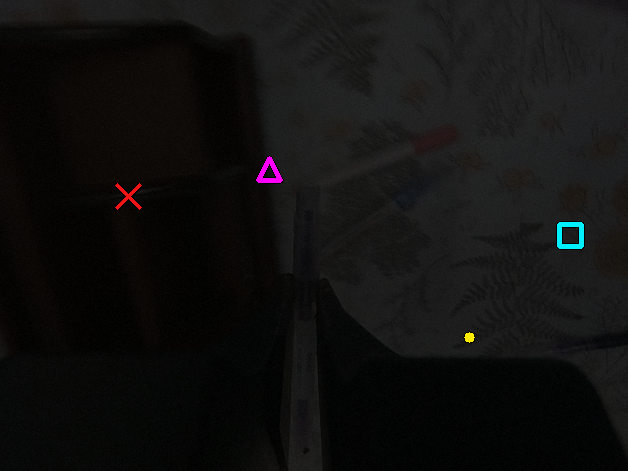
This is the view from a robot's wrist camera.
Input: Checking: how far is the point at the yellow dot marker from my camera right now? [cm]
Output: Roughly 31.3 cm.
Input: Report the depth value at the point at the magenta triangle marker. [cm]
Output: Roughly 29.5 cm.
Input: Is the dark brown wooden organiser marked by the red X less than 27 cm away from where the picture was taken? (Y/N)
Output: Y.
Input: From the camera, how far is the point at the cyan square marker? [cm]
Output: Roughly 27.6 cm.
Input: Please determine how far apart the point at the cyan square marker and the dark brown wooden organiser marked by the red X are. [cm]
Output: Roughly 29.4 cm.
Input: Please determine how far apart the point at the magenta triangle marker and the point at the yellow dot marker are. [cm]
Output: Roughly 21.1 cm.
